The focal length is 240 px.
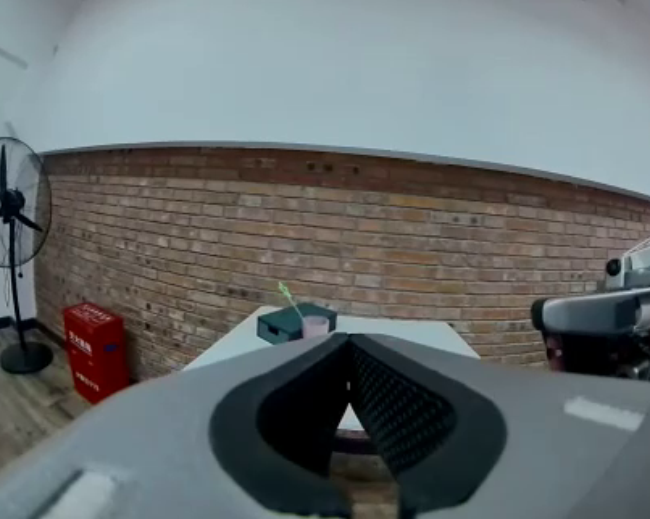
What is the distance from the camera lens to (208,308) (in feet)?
3.677

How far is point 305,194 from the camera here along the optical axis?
1.005 metres

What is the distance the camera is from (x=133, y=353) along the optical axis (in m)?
1.234

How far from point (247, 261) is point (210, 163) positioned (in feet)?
1.639

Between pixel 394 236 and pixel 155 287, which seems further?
pixel 155 287

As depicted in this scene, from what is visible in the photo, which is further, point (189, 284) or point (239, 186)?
point (189, 284)

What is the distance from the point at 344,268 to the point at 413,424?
95.6 cm

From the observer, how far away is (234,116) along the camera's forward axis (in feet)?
2.828

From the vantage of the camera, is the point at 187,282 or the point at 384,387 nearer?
the point at 384,387

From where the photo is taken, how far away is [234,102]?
855mm

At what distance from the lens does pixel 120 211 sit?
1.141m

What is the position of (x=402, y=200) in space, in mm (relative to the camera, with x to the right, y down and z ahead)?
(323, -241, 960)

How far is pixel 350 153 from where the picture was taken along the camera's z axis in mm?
961

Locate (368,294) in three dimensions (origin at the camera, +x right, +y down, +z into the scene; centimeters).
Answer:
(18.1, 14.8, 102.2)

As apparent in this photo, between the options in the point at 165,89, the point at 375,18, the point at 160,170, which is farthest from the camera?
the point at 160,170

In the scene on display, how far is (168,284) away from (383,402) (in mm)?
1331

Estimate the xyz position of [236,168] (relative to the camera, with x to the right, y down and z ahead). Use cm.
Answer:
(-41.1, -40.6, 102.9)

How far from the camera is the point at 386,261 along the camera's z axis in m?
0.998

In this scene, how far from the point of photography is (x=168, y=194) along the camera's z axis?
1087mm

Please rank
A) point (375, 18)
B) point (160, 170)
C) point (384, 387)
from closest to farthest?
point (384, 387) < point (375, 18) < point (160, 170)

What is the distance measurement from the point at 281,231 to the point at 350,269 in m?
0.338

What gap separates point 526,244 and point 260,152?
1.289m

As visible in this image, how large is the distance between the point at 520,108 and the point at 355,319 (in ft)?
3.719
